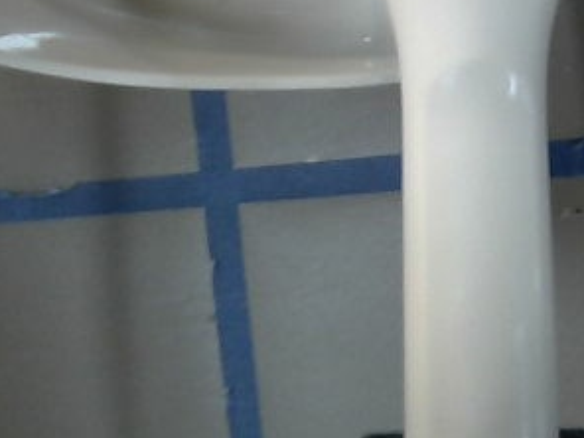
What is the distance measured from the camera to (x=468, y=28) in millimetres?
136

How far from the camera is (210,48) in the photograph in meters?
0.25

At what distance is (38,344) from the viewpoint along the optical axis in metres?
0.28

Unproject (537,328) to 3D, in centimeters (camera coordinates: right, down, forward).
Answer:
(3.7, 1.7, 13.6)

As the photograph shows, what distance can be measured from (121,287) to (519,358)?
15.8cm

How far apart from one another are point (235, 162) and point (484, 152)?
4.93 inches

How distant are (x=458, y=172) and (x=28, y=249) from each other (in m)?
0.17

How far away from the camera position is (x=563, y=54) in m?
0.22

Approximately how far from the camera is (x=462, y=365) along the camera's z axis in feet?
0.44

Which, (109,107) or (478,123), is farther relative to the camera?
(109,107)

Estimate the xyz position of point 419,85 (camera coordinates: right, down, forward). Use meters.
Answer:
(0.020, -0.021, 0.141)

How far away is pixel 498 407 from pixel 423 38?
2.24 inches

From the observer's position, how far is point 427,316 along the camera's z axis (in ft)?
0.45

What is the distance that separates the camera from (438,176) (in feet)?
0.46

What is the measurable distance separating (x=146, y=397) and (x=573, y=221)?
13.2 centimetres

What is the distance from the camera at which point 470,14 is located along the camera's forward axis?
13.6 centimetres

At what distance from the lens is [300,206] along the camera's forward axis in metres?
0.25

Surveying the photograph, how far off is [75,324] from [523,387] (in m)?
0.17

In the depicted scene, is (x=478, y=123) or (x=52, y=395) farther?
(x=52, y=395)

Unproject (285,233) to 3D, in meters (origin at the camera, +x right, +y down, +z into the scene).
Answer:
(-0.002, 0.004, 0.254)

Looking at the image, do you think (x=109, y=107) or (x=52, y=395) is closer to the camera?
(x=109, y=107)

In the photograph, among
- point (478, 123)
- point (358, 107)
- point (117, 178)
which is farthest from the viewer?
point (117, 178)

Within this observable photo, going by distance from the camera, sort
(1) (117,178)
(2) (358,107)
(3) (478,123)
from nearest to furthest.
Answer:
(3) (478,123) → (2) (358,107) → (1) (117,178)
